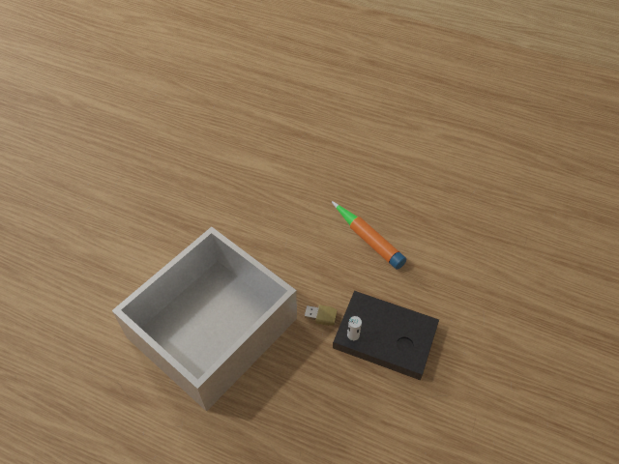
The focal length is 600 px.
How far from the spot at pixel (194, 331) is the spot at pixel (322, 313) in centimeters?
12.6 cm
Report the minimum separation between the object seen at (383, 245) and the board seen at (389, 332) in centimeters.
4.5 cm
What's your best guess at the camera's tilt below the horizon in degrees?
54 deg
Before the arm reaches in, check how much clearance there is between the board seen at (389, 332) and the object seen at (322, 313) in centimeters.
0.7 cm
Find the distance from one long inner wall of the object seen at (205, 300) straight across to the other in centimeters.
10.1 cm
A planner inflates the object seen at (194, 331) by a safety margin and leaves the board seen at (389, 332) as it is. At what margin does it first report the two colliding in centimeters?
4.4 cm
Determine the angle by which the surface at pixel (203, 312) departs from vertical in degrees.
90 deg
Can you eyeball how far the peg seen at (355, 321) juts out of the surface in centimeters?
2.7 cm
